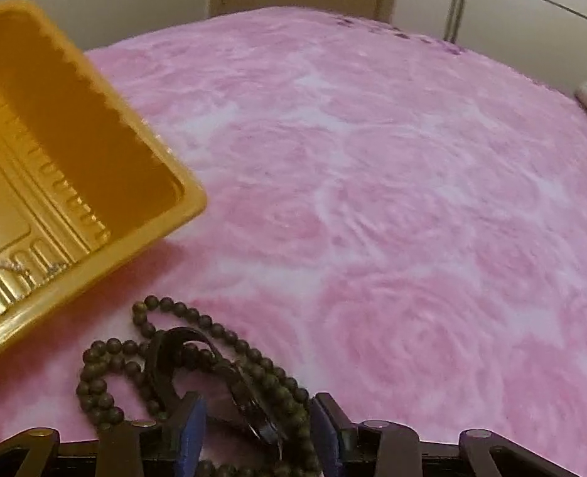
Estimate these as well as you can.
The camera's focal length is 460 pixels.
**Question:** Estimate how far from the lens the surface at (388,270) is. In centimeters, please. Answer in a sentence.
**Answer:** The depth of the surface at (388,270) is 31.6 cm.

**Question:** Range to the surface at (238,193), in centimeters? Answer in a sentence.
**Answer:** Relative to the camera, the surface at (238,193) sits at a depth of 35.8 cm.

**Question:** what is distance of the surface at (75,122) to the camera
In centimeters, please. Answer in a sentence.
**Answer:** The range from the camera to the surface at (75,122) is 27.2 cm.

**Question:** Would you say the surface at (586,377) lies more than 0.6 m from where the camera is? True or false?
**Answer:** False.

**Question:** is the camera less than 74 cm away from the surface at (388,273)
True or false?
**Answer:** True.

